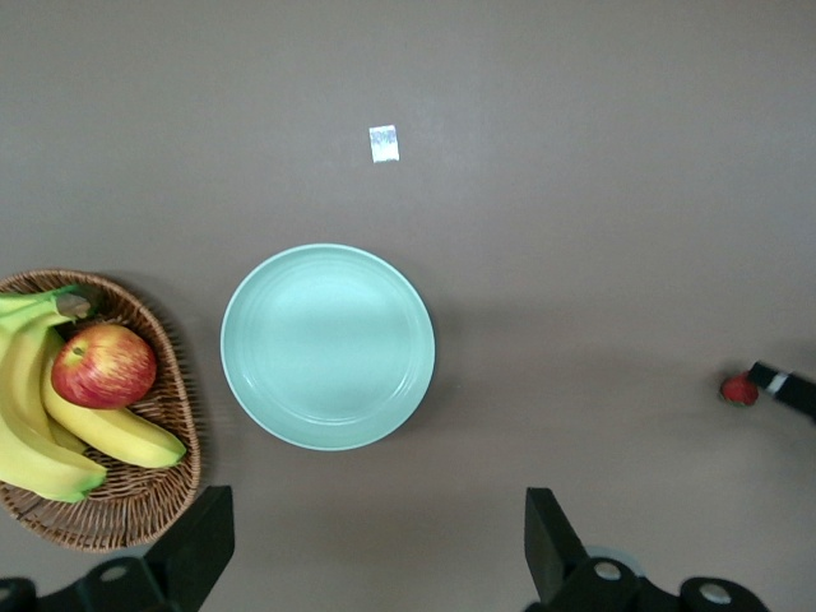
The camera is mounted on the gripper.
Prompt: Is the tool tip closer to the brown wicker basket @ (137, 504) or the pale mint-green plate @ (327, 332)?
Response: the pale mint-green plate

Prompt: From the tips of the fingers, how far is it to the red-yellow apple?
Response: 34.4 centimetres

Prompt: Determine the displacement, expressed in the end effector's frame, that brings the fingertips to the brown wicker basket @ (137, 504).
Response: 26.8 centimetres to the left; 16.1 centimetres down; 31.7 centimetres forward

